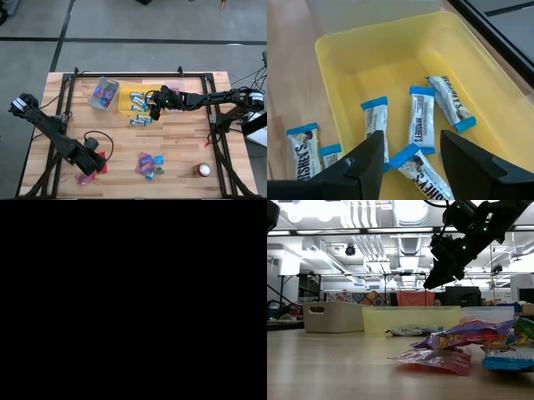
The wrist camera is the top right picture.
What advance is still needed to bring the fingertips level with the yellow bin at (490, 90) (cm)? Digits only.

13.9

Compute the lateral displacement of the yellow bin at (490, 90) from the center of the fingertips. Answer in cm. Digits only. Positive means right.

10.3

